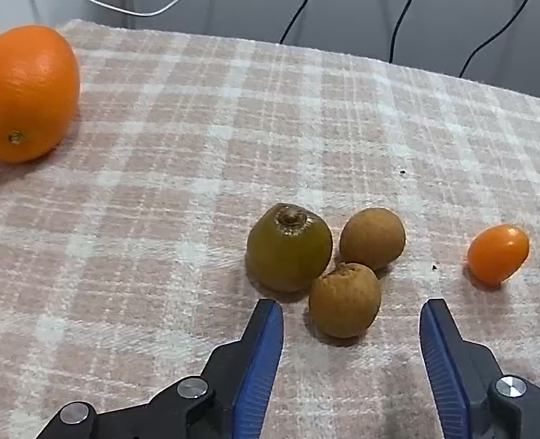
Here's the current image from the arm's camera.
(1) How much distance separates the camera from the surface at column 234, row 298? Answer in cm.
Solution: 15.0 cm.
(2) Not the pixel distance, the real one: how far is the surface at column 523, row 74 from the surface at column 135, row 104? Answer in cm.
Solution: About 51.5 cm.
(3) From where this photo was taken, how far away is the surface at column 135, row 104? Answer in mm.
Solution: I'd estimate 222 mm.
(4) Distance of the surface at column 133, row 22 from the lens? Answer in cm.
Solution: 45.1 cm, roughly.
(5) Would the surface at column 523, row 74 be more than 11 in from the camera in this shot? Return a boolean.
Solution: true
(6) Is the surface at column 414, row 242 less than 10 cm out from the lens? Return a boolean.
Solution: false
